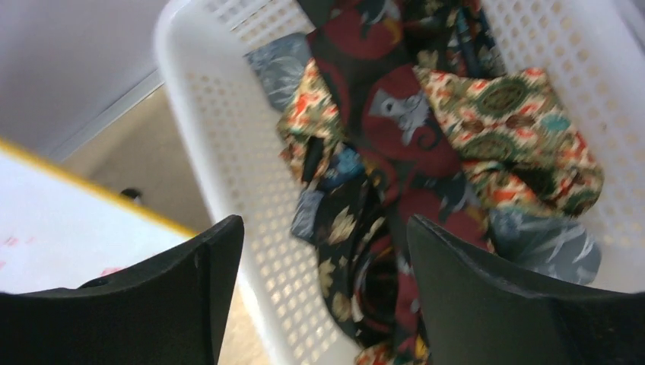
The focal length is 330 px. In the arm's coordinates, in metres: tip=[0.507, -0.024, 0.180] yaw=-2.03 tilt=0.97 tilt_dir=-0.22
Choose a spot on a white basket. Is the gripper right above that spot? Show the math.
White basket: at (220, 137)
Going straight down, the gripper lands at: (373, 212)
Gap right in the image ≈ -0.116 m
Gap up in the image ≈ 0.060 m
Image right, in the arm's axes = (cos(yaw), sin(yaw)) = (cos(-2.03), sin(-2.03)) = (-0.443, -0.896)
Image up, in the arm's axes = (-sin(yaw), cos(yaw)) = (0.896, -0.443)
Move = gap right * image right + gap up * image up = -0.116 * (-0.443, -0.896) + 0.060 * (0.896, -0.443) = (0.105, 0.077) m
New position = tip + move = (0.507, -0.024) + (0.105, 0.077) = (0.612, 0.053) m
Length of the move = sqrt(0.105^2 + 0.077^2) = 0.130 m
Lined up (within 0.02 m)? 0.130 >= 0.02, so no
